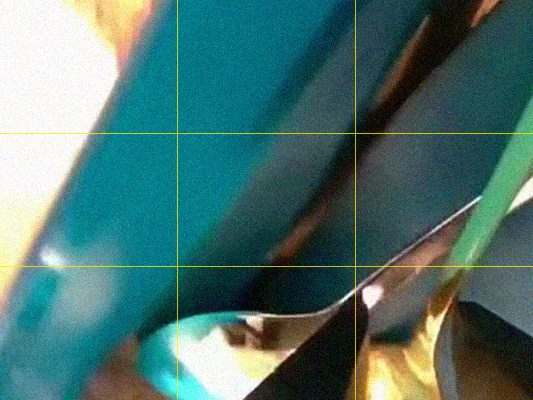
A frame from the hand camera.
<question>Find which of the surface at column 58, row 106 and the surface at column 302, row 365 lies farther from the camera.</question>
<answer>The surface at column 58, row 106, by depth.</answer>
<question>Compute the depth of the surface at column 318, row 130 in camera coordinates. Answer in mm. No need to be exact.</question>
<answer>Maybe 113 mm.</answer>
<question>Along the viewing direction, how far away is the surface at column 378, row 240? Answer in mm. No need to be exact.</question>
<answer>Maybe 122 mm.</answer>
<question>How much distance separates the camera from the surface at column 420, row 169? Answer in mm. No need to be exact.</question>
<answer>Its depth is about 112 mm.</answer>
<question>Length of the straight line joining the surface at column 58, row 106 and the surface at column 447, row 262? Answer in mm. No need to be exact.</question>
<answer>~92 mm</answer>
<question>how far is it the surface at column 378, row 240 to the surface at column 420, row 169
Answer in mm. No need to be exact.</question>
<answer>20 mm or so.</answer>
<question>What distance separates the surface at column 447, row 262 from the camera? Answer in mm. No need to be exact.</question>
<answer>Depth: 116 mm.</answer>
